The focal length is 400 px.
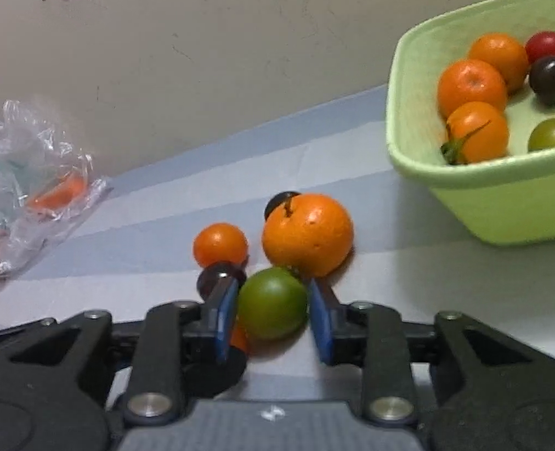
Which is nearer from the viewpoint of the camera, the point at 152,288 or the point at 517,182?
the point at 517,182

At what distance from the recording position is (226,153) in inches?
14.00

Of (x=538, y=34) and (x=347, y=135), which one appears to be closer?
(x=538, y=34)

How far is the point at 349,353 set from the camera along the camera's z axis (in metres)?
0.097

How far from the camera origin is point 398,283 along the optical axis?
159 millimetres

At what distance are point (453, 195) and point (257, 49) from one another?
0.254 meters

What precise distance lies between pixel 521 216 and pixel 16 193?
521 millimetres

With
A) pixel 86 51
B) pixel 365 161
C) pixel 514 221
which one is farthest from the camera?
pixel 86 51

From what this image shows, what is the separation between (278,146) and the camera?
311mm

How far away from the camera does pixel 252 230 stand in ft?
0.788

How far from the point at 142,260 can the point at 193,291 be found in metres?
0.077

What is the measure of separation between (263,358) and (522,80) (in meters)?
0.196

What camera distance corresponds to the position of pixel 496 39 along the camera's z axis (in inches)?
7.22

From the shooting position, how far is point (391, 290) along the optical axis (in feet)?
0.519

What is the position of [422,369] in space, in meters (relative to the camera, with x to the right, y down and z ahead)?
(0.045, 0.046, 0.117)

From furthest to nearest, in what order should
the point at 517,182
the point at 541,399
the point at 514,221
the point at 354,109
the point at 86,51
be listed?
the point at 86,51, the point at 354,109, the point at 514,221, the point at 517,182, the point at 541,399

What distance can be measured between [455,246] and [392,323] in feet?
0.265

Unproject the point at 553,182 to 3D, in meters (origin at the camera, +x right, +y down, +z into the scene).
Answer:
(0.080, -0.011, 0.098)

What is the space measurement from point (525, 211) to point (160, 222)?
263 mm

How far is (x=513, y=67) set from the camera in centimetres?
18.1

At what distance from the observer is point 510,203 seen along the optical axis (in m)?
0.112

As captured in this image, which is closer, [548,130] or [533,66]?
[548,130]

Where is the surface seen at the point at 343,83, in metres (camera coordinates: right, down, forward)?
(0.056, -0.118, 0.323)
